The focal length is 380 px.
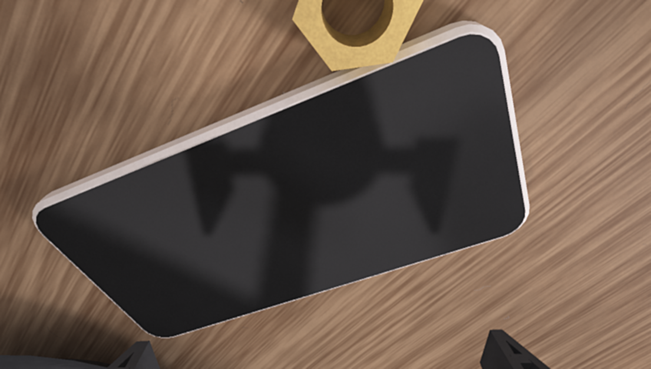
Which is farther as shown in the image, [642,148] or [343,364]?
[343,364]

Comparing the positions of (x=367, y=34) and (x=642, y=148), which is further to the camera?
(x=642, y=148)

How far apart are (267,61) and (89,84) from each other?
5.1 centimetres

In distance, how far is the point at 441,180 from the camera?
0.384 ft

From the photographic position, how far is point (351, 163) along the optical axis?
0.372ft

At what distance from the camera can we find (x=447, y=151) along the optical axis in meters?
0.112

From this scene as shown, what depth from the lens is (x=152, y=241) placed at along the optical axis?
128mm

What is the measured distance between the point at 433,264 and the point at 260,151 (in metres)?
0.081

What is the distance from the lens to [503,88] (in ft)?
0.334

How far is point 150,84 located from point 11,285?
0.108m

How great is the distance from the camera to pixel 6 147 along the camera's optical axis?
0.386 ft

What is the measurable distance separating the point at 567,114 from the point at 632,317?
111mm

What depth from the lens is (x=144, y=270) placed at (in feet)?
0.444

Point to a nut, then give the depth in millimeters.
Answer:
[361, 44], 92 millimeters

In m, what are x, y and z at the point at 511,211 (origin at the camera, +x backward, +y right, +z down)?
(-0.124, 0.060, 0.009)

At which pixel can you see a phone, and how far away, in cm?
[305, 189], 11.8 cm

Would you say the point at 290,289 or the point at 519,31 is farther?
the point at 290,289

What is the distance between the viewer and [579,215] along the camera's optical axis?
136mm

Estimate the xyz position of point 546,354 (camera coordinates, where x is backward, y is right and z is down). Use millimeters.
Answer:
(-179, 103, 79)
